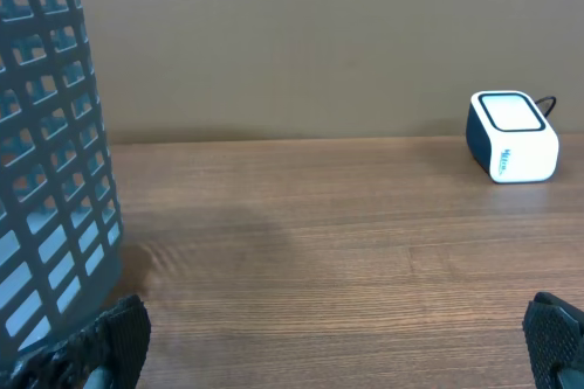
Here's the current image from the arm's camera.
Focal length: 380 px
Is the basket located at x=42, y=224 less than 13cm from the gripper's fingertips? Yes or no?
No
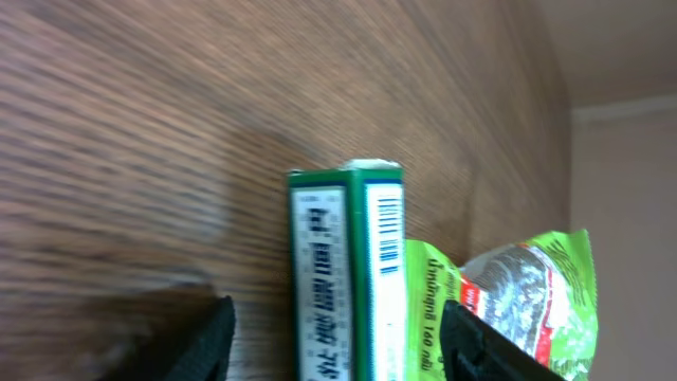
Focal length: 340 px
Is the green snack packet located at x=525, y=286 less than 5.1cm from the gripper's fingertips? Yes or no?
No
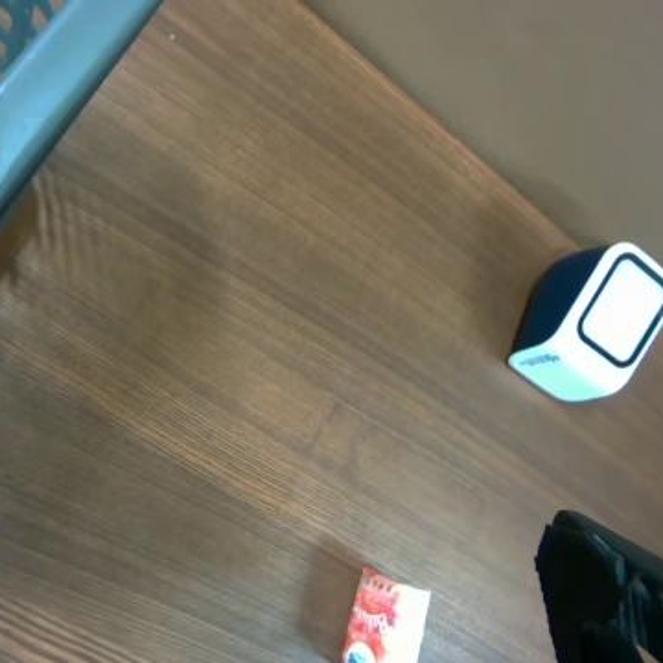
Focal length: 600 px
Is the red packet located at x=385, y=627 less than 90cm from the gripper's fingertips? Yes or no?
Yes
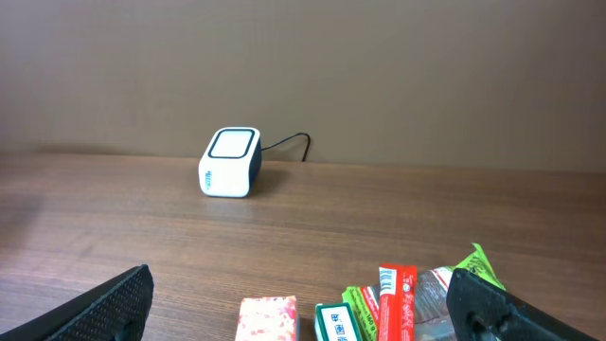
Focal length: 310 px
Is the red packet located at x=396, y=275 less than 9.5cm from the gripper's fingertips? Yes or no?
No
